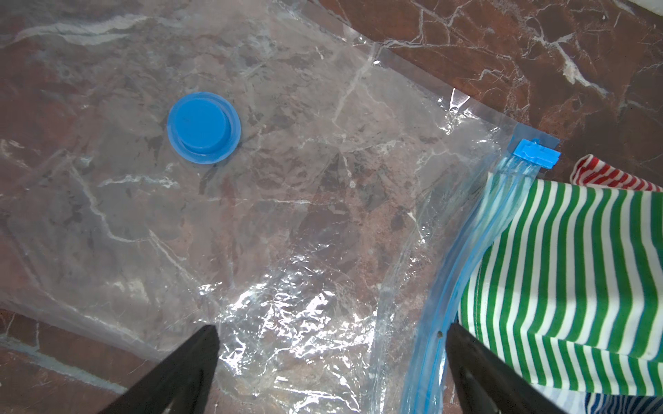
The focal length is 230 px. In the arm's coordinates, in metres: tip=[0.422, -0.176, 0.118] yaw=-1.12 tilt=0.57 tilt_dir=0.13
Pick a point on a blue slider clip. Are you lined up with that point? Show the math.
Blue slider clip: at (530, 150)
Spot straight below the gripper: (306, 278)
Gap right in the picture ≈ 0.187 m
Gap up in the picture ≈ 0.100 m
Picture right, in the arm's axes = (cos(yaw), sin(yaw)) = (cos(-1.12), sin(-1.12)) = (0.436, -0.900)
Picture up, in the arm's axes = (-sin(yaw), cos(yaw)) = (0.900, 0.436)
Move = gap right · picture right + gap up · picture up = 0.187 · (0.436, -0.900) + 0.100 · (0.900, 0.436) = (0.172, -0.125) m
Target = tip + move = (0.422, -0.176) + (0.172, -0.125) = (0.594, -0.301) m
Distance to move = √(0.172² + (-0.125)²) = 0.213 m
Lined up (within 0.02 m)? 0.213 ≥ 0.02, so no
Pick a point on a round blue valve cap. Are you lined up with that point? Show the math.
Round blue valve cap: at (203, 127)
Spot straight below the gripper: (306, 278)
Gap right in the picture ≈ -0.078 m
Gap up in the picture ≈ 0.110 m
Picture right, in the arm's axes = (cos(yaw), sin(yaw)) = (cos(-1.12), sin(-1.12)) = (0.436, -0.900)
Picture up, in the arm's axes = (-sin(yaw), cos(yaw)) = (0.900, 0.436)
Move = gap right · picture right + gap up · picture up = -0.078 · (0.436, -0.900) + 0.110 · (0.900, 0.436) = (0.065, 0.118) m
Target = tip + move = (0.422, -0.176) + (0.065, 0.118) = (0.487, -0.058) m
Distance to move = √(0.065² + 0.118²) = 0.135 m
Lined up (within 0.02 m)? 0.135 ≥ 0.02, so no
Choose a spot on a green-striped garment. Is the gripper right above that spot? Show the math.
Green-striped garment: at (563, 306)
Spot straight below the gripper: (306, 278)
Gap right in the picture ≈ 0.178 m
Gap up in the picture ≈ -0.015 m
Picture right, in the arm's axes = (cos(yaw), sin(yaw)) = (cos(-1.12), sin(-1.12)) = (0.436, -0.900)
Picture up, in the arm's axes = (-sin(yaw), cos(yaw)) = (0.900, 0.436)
Move = gap right · picture right + gap up · picture up = 0.178 · (0.436, -0.900) + (-0.015) · (0.900, 0.436) = (0.064, -0.167) m
Target = tip + move = (0.422, -0.176) + (0.064, -0.167) = (0.486, -0.343) m
Distance to move = √(0.064² + (-0.167)²) = 0.179 m
Lined up (within 0.02 m)? 0.179 ≥ 0.02, so no
